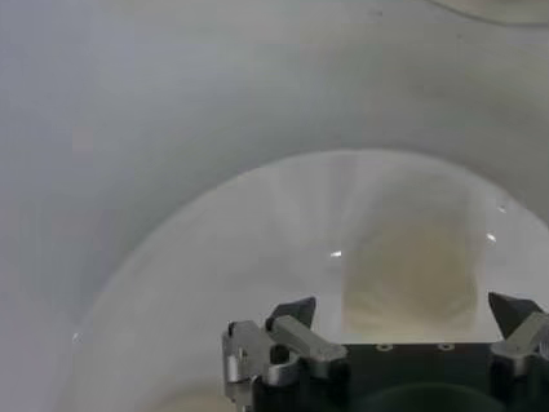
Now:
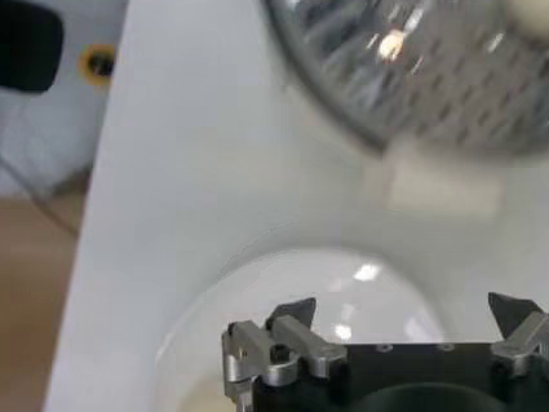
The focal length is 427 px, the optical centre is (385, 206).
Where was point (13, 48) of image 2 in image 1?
out of view
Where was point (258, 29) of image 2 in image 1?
out of view
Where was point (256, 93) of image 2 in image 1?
out of view
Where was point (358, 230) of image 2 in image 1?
[436, 126]
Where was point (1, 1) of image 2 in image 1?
out of view
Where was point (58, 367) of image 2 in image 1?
out of view
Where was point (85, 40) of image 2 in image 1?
out of view
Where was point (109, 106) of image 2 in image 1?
out of view
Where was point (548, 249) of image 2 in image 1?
out of view
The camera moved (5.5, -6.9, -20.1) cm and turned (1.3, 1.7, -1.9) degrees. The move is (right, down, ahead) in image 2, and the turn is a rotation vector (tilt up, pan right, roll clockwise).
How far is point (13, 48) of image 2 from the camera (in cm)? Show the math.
Match in image 1: out of view, so can't triangulate
Depth ~ 78.5 cm
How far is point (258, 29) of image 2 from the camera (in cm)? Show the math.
Match in image 1: out of view, so can't triangulate
Depth ~ 44.0 cm
